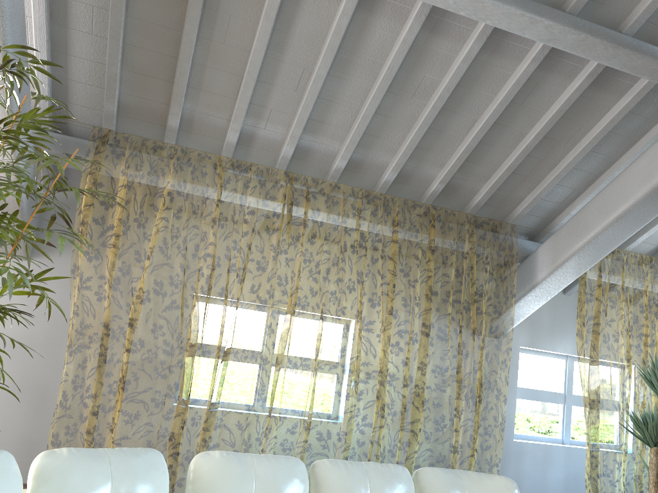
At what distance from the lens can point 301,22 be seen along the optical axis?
11.5 ft

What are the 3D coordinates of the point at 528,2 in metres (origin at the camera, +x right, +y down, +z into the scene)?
(1.15, -1.41, 3.29)

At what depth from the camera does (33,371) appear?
4397mm

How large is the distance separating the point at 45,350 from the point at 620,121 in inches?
185

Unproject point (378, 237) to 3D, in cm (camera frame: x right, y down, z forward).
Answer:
(91, -17, 1037)

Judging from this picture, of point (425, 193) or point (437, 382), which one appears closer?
point (425, 193)

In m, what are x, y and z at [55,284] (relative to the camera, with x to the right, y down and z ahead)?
(-2.18, 0.30, 4.53)

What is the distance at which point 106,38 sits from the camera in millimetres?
3571

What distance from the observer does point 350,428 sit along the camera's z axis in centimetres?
1297

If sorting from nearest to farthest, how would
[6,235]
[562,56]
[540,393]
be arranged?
[6,235] → [562,56] → [540,393]

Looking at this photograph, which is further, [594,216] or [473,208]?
[473,208]

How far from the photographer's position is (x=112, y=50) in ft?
11.7

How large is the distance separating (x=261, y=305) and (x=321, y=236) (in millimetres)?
1655

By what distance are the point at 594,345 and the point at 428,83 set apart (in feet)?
43.0

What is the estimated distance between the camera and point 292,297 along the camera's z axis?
9885 mm

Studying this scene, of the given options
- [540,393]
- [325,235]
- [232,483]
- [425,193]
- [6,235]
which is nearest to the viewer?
[232,483]

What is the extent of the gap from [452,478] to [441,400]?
7511mm

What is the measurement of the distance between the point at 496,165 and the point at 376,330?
18.9ft

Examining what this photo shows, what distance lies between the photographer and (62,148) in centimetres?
403

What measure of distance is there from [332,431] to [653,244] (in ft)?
18.7

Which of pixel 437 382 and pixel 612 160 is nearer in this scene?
pixel 612 160

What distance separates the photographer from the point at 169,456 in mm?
13035

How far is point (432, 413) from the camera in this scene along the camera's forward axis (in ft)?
31.3
